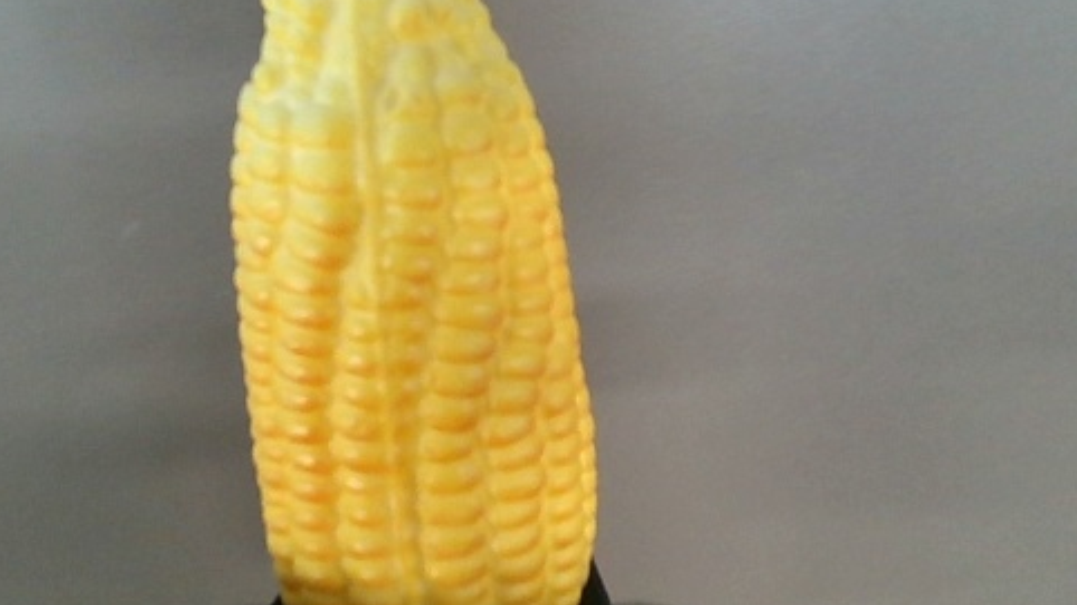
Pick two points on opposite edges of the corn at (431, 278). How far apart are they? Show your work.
True span ≈ 4.2 cm
Endpoints: (241, 301), (567, 263)
Span in the image = √((567 - 241)² + (301 - 263)²) = 328 px
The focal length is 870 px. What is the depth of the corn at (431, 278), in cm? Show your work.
Distance from the camera = focal length × true span / span in the image = 870 × 4.2 / 328 = 11.1 cm
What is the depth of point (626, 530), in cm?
27.5
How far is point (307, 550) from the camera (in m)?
0.11
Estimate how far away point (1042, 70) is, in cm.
22.3
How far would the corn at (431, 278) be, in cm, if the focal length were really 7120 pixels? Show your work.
Distance from the camera = focal length × true span / span in the image = 7120 × 4.2 / 328 = 91.2 cm
